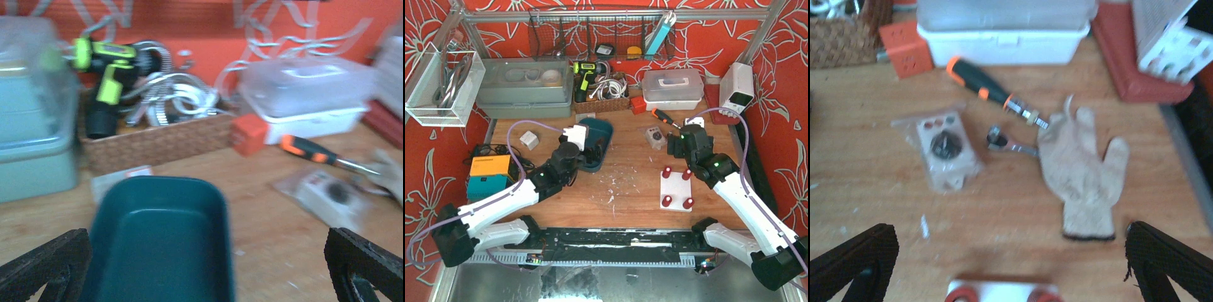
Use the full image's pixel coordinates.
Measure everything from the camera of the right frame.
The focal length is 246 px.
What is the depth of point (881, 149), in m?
0.346
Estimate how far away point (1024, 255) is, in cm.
29.6
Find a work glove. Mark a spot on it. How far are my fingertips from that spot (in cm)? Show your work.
Where the fingertips would meet: at (1011, 233), depth ≈ 9.6 cm
Work glove: at (1083, 167), depth ≈ 32.9 cm
Ahead = object depth - fingertip depth = 32.9 - 9.6 = 23.3 cm
Right of the fingertips ≈ 10.0 cm
Down from the fingertips ≈ -0.9 cm
Straight-line distance = √(ahead² + right² + down²) = √(23.3² + 10.0² + (-0.9)²) = 25.4 cm
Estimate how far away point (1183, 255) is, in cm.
6.5
